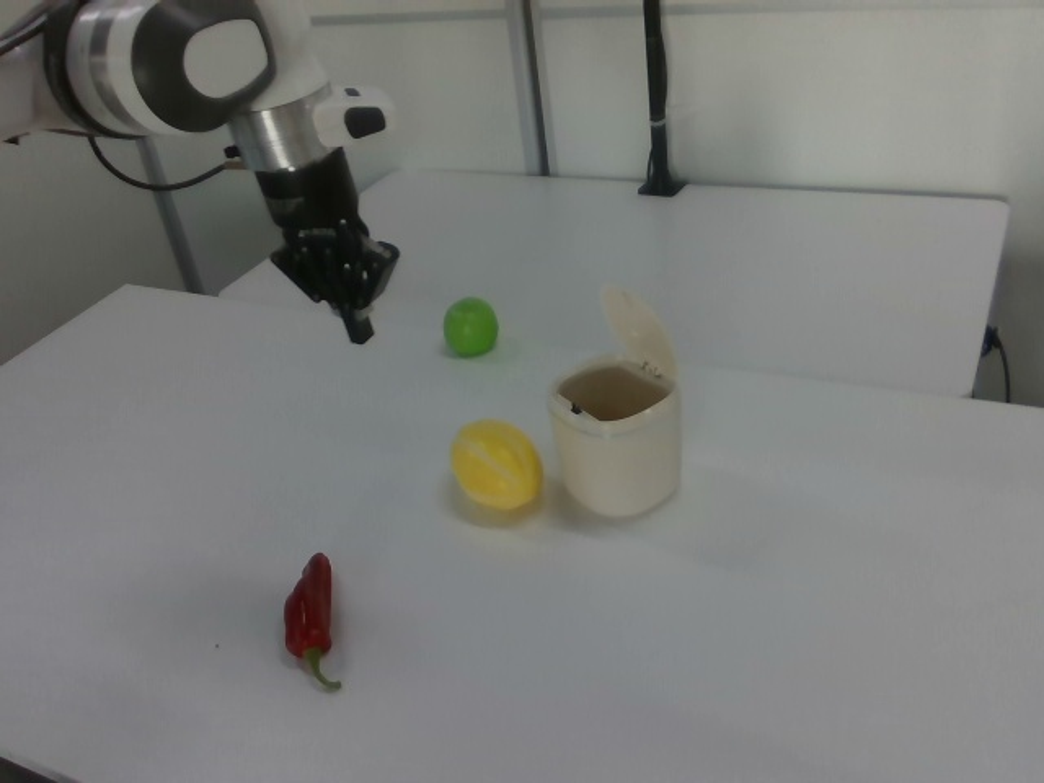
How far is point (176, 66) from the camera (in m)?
0.650
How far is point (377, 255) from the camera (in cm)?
82.7
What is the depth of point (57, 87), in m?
0.695
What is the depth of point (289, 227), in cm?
80.9
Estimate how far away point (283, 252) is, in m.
0.880
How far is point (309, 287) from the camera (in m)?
0.880
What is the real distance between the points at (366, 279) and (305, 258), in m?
0.057
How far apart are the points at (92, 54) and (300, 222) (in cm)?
19.8
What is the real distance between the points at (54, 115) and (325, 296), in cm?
25.8
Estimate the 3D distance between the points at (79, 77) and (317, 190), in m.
0.188
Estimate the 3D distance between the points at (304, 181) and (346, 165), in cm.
4.6
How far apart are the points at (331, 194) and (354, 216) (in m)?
0.030
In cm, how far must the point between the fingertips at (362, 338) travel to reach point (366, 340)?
0.7
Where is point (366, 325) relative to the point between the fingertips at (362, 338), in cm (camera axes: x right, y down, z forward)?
0.6, -1.1, -1.9
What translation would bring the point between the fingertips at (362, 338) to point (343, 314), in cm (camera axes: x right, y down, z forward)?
-1.3, -2.0, -2.5
